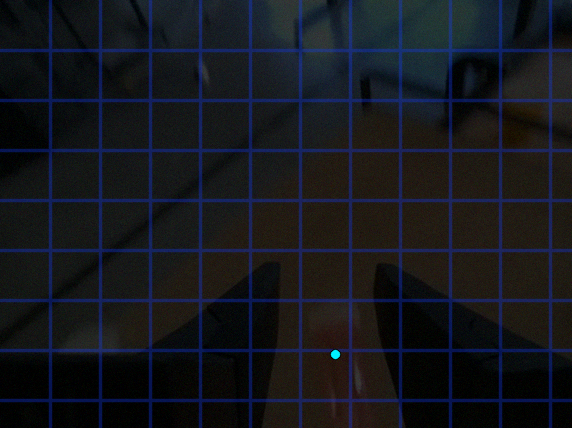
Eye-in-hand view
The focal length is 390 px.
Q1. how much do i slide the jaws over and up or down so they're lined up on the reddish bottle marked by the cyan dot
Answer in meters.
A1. right: 0.012, then down: 0.087

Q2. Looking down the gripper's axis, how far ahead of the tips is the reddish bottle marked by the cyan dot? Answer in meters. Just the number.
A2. 0.075

